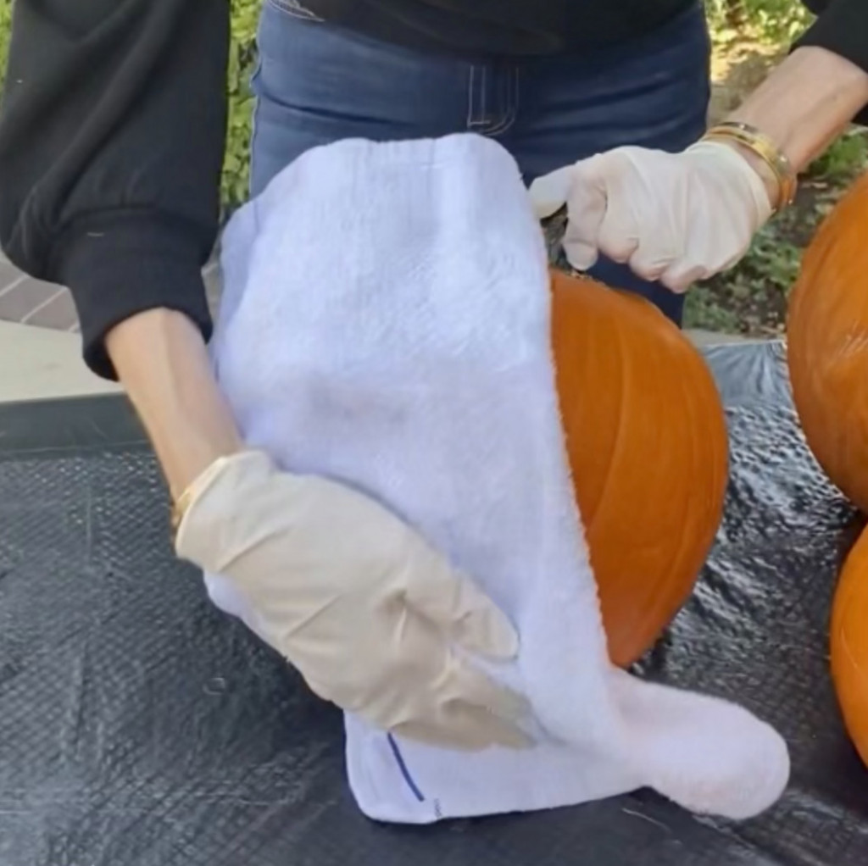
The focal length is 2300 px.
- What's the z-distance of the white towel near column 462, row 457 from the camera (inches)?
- 44.3 inches
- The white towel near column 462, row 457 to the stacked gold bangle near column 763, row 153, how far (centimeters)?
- 32.7 centimeters
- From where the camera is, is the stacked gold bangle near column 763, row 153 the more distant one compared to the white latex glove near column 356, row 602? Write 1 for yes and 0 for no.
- 1
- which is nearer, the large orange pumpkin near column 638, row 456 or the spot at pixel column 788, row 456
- the large orange pumpkin near column 638, row 456
